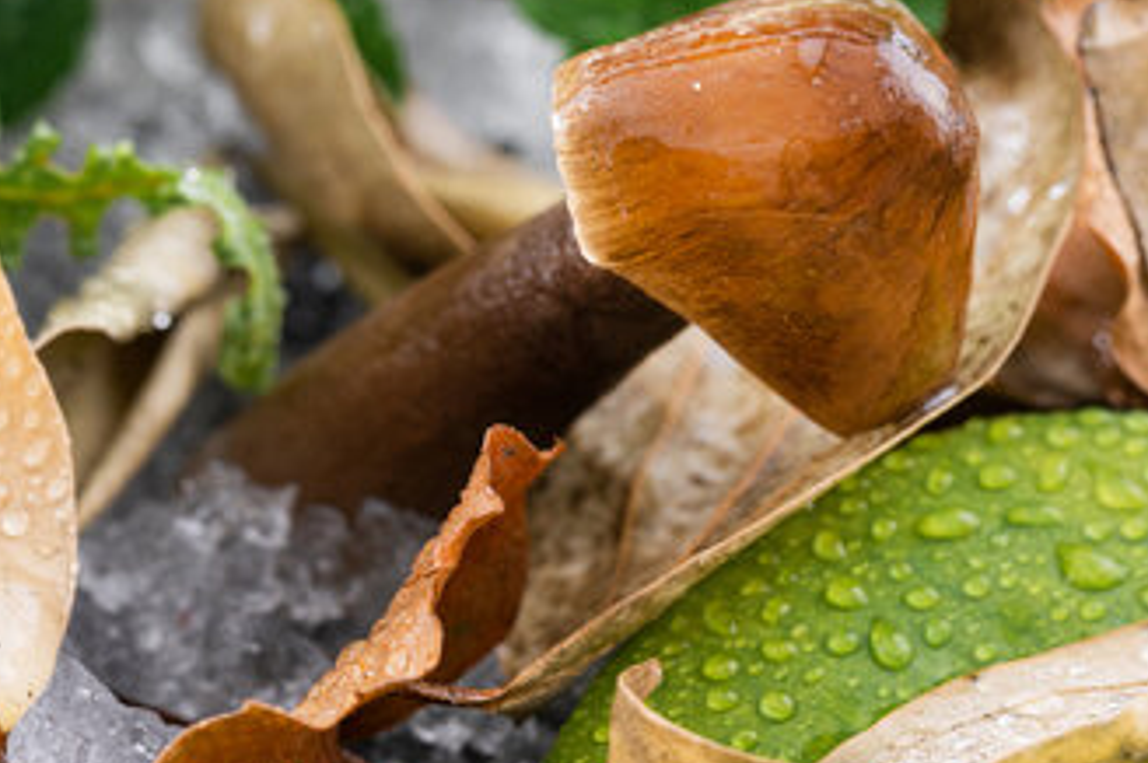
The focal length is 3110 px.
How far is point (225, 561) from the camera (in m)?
0.235
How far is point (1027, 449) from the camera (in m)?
0.218
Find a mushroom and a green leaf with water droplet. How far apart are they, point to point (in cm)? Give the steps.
Mushroom: pixel (673, 232), depth ≈ 19.3 cm
Green leaf with water droplet: pixel (957, 579), depth ≈ 20.9 cm
Gap across the image ≈ 3.0 cm
Depth gap = 20.9 - 19.3 = 1.6 cm
Distance = sqrt(gap across the image^2 + depth gap^2) = sqrt(3.0^2 + 1.6^2) = 3.4 cm
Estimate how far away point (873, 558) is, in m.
0.210
